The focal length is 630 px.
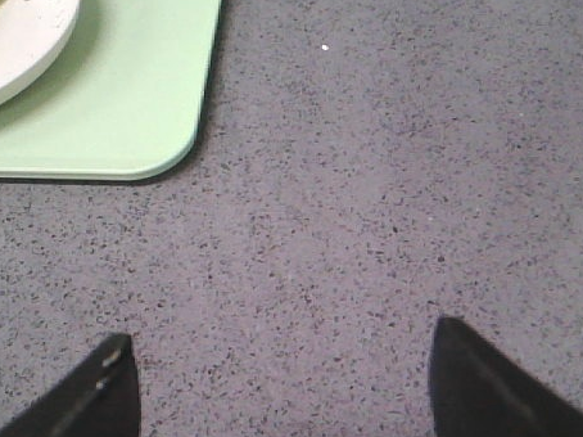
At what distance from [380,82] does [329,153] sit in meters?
0.06

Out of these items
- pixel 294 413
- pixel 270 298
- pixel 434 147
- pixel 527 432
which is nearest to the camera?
pixel 527 432

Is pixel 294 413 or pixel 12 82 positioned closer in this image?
pixel 294 413

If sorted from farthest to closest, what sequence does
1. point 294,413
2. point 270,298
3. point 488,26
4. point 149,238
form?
point 488,26, point 149,238, point 270,298, point 294,413

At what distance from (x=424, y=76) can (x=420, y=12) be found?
61mm

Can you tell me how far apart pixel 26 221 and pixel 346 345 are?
178 millimetres

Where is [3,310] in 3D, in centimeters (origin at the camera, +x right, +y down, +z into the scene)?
(-13.7, 4.3, 30.0)

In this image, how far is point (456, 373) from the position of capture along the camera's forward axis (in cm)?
10.0

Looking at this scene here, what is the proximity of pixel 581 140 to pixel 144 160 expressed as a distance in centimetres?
23.7

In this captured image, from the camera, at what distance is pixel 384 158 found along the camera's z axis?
1.132 feet

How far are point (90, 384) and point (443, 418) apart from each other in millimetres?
58

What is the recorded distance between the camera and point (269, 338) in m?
0.29

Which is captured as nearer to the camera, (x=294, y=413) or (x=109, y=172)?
(x=294, y=413)

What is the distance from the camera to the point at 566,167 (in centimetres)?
33.7

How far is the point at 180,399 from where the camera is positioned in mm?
273

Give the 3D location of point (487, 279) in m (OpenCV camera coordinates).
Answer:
(0.092, 0.028, 0.301)

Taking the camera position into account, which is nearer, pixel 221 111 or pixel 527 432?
pixel 527 432

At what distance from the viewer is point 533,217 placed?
32.0cm

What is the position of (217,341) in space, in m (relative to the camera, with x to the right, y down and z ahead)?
(-0.033, 0.055, 0.288)

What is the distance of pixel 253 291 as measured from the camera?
0.30 metres

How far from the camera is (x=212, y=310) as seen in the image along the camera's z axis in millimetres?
296

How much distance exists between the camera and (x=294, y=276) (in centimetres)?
30.5

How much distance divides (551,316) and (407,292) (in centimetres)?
6.3
